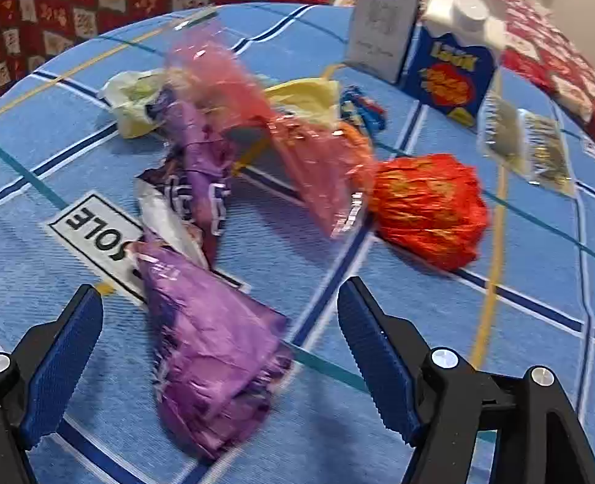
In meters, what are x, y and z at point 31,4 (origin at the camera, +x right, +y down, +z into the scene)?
(-0.659, -0.601, 0.645)

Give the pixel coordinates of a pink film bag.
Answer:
(282, 141)

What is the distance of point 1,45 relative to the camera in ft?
2.450

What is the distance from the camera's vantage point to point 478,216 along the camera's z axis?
184mm

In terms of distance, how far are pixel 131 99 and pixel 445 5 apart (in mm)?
251

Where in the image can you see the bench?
(527, 338)

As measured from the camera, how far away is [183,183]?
0.151 metres

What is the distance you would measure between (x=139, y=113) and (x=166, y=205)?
77 millimetres

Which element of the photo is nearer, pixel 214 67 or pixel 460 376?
pixel 460 376

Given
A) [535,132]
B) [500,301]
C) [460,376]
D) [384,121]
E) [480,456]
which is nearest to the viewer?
[460,376]

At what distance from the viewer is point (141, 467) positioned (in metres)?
0.104

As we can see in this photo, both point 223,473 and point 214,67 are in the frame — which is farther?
point 214,67

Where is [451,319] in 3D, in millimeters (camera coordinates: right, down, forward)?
(76, 39, 172)

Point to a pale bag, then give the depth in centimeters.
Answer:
(135, 99), 18.9 centimeters

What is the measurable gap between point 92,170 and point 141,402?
12.8cm

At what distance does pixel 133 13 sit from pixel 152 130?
60.3 cm

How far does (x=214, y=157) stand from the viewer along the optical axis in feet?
0.527

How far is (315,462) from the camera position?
0.397 feet

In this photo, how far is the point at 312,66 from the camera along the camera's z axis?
0.958 feet

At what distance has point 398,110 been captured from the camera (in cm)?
26.6

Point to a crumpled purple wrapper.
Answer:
[214,349]
